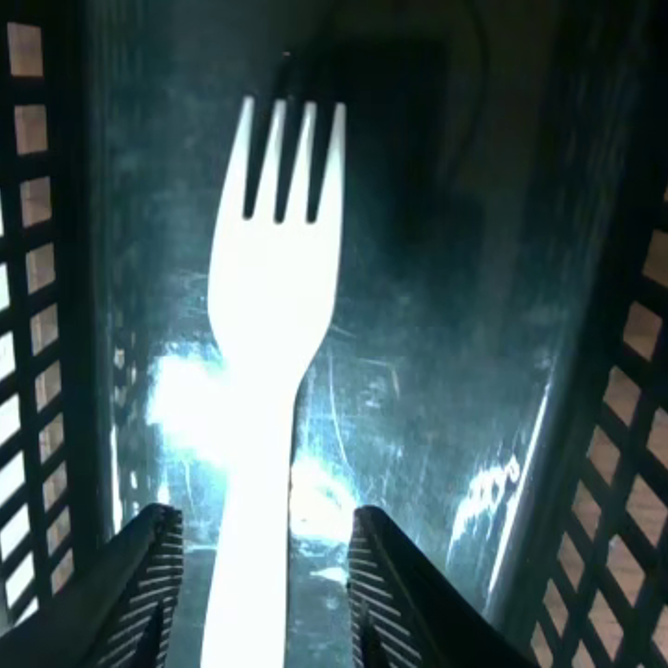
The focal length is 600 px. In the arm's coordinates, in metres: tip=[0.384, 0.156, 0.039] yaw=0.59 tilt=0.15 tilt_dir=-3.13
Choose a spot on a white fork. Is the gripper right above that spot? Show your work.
White fork: at (273, 260)
Going straight down, the gripper lands at: (286, 419)
Gap right in the picture ≈ -0.002 m
Gap up in the picture ≈ 0.038 m
Picture right, in the arm's axes = (cos(yaw), sin(yaw)) = (cos(0.59), sin(0.59)) = (0.831, 0.556)
Picture up, in the arm's axes = (-sin(yaw), cos(yaw)) = (-0.556, 0.831)
Move = gap right × picture right + gap up × picture up = -0.002 × (0.831, 0.556) + 0.038 × (-0.556, 0.831) = (-0.023, 0.030) m
Target = tip + move = (0.384, 0.156) + (-0.023, 0.030) = (0.361, 0.186) m
Distance to move = √((-0.023)² + 0.030²) = 0.038 m
Lined up (within 0.02 m)? 0.038 ≥ 0.02, so no
